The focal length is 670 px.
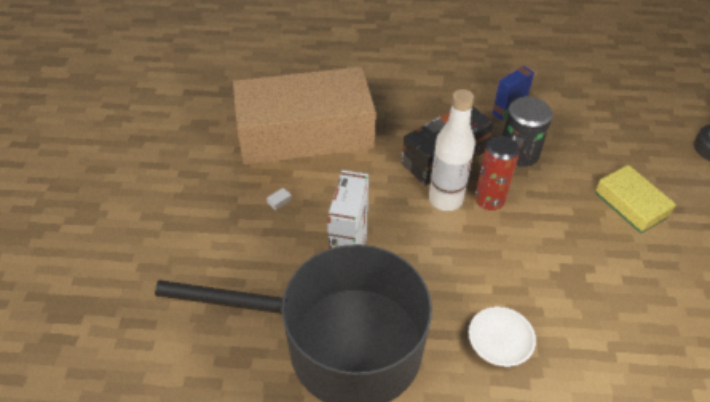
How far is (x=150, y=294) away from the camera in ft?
3.383

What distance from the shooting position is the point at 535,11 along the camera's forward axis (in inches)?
60.14

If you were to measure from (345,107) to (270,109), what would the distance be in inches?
5.20

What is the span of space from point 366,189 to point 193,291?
0.940 ft

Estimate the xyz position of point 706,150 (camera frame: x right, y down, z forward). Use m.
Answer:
(0.635, -0.091, 1.213)

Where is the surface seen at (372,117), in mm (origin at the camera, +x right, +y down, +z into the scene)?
(30, -148, 1179)

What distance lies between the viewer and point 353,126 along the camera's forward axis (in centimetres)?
118.8

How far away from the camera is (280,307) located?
2.916ft

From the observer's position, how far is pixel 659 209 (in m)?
1.104

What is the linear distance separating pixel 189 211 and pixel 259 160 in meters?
0.159

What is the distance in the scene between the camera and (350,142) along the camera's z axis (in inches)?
47.91

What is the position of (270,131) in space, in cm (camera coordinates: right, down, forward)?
(-14.8, -12.1, 116.1)

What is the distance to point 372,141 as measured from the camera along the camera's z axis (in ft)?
4.017

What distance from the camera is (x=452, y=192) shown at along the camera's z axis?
1107 mm

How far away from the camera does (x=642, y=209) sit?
1.103m
